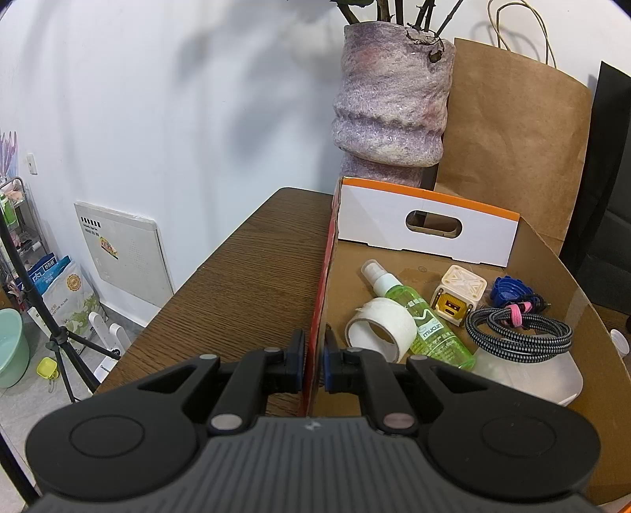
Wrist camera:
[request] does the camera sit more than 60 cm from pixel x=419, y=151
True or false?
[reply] False
